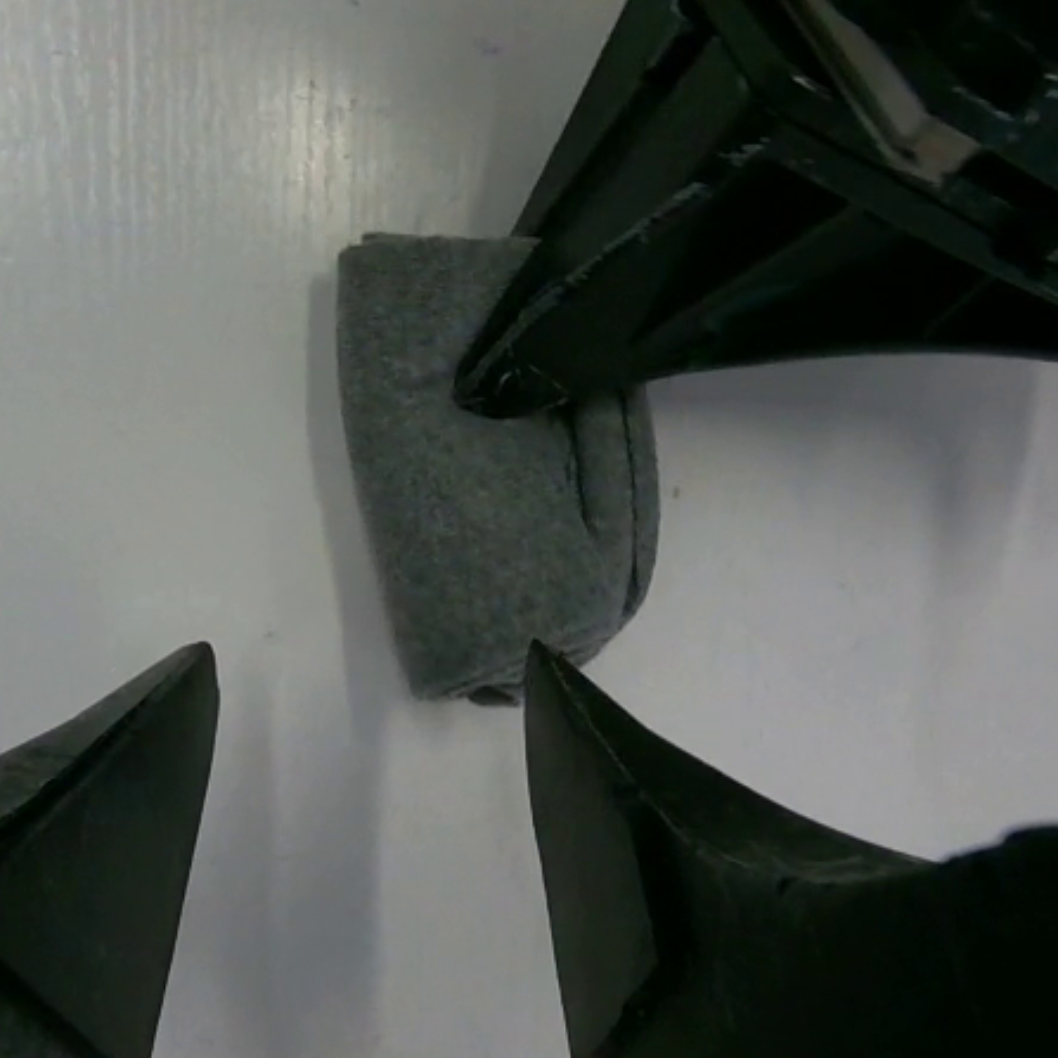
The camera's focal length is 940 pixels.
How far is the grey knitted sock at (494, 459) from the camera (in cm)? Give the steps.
Physical size ≈ 6.4 cm
Opposite edges: (356, 480), (653, 435)
Apparent size = √((653 − 356)² + (480 − 435)²) = 300 px
Distance from the camera = focal length × physical size / apparent size = 940 × 6.4 / 300 = 20.1 cm
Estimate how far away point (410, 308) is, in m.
0.179
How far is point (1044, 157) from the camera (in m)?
0.112
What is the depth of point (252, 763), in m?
0.209
